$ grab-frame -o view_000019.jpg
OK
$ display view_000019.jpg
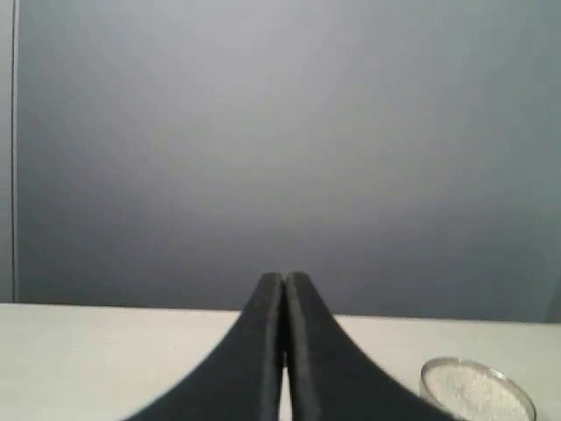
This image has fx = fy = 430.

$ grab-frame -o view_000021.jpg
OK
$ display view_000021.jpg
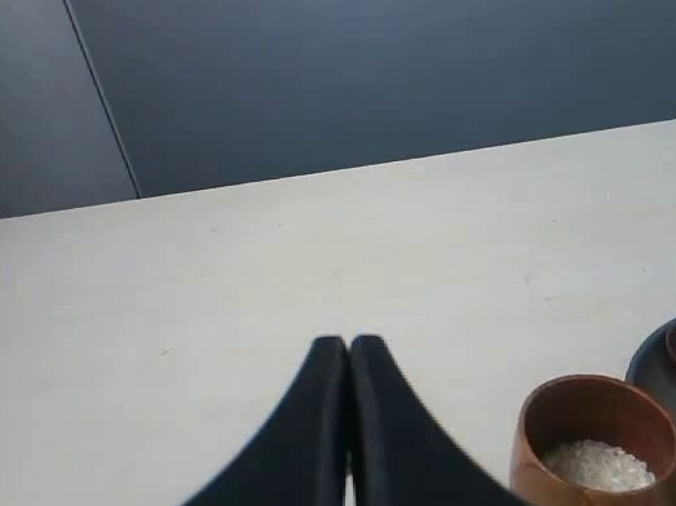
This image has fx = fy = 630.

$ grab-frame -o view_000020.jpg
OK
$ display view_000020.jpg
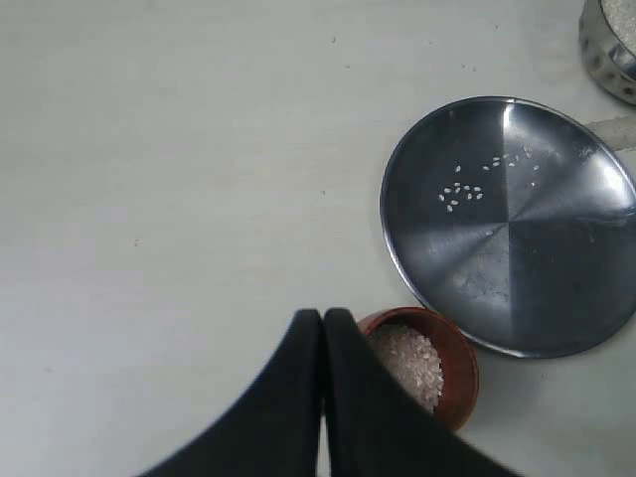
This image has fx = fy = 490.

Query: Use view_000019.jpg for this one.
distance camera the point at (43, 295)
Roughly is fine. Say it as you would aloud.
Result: Ninety-seven centimetres.
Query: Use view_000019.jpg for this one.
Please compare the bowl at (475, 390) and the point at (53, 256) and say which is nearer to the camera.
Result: The bowl at (475, 390).
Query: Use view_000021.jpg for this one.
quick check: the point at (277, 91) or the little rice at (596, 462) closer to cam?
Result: The little rice at (596, 462).
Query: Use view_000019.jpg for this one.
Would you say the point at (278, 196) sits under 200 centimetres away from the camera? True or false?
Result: True.
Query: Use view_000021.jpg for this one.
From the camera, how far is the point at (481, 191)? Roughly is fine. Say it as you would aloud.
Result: Sixty-three centimetres.
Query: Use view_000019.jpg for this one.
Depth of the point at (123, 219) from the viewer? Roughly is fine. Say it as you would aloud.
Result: Ninety-five centimetres.
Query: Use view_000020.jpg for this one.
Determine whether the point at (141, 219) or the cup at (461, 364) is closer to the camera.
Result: The cup at (461, 364).
